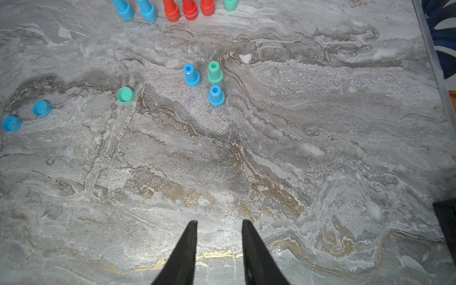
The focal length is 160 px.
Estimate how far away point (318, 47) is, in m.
0.274
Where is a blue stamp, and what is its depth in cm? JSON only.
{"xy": [192, 74], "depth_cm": 24.9}
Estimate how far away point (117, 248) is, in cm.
24.1
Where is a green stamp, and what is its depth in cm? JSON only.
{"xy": [215, 73], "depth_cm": 24.6}
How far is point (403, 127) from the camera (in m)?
0.243
